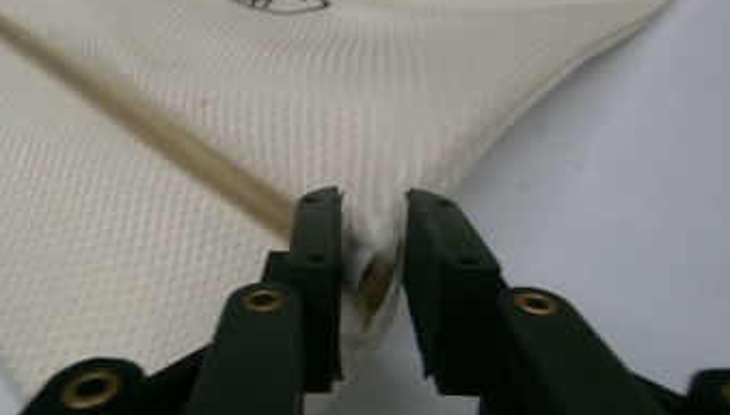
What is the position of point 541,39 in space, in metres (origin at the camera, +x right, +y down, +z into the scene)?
(0.068, -0.065, 0.189)

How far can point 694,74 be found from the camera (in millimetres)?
190

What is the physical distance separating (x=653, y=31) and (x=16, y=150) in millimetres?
266

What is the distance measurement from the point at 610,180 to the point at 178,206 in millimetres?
143

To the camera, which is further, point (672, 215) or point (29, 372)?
point (672, 215)

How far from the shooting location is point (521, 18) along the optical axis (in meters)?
0.207

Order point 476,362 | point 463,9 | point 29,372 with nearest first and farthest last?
point 476,362, point 29,372, point 463,9

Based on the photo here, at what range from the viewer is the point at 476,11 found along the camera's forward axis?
0.215m

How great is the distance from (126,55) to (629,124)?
7.79 inches

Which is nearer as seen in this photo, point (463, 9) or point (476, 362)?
point (476, 362)

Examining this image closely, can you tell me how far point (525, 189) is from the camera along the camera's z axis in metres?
0.160

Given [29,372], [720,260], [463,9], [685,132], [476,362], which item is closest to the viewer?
[476,362]

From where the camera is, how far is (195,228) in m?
0.142

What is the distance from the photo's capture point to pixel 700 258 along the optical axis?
145 mm

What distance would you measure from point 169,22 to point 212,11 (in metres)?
0.021

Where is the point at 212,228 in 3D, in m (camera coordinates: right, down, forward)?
(-0.047, 0.006, 0.141)

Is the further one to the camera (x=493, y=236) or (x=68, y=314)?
(x=493, y=236)

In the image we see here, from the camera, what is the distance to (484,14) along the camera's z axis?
21.3 cm

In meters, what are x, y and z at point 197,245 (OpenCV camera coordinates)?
(-0.050, 0.011, 0.138)

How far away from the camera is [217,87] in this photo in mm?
173

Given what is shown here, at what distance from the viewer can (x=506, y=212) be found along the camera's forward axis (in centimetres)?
15.5

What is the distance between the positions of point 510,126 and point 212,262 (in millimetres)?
116

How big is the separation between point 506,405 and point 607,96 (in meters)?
0.154
